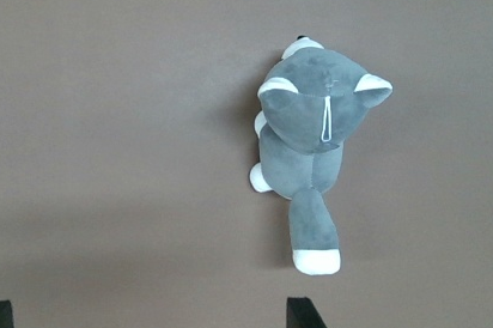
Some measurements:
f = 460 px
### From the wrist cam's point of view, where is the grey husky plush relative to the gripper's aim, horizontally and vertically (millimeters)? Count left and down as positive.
[-155, -67]

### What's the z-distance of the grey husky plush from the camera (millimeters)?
477

